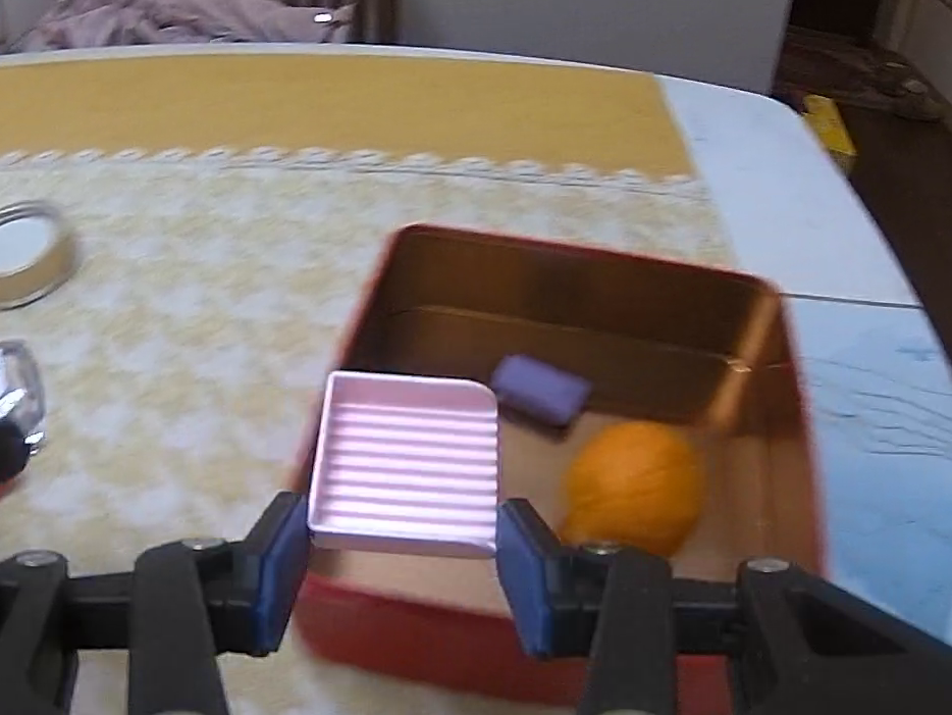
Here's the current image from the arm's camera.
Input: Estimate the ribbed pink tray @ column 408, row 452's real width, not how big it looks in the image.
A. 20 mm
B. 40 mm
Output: B
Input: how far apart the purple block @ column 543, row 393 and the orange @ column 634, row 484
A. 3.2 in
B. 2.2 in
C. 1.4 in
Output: A
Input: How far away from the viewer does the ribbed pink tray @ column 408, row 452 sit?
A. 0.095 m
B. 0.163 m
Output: B
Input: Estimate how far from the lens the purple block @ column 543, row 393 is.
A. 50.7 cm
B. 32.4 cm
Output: B
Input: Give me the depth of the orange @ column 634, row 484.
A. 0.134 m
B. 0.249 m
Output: B
